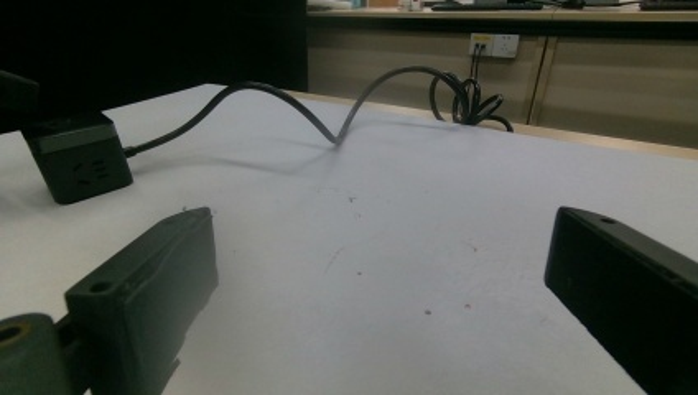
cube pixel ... (78, 157)
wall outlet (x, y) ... (497, 43)
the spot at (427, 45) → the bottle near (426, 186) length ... not visible
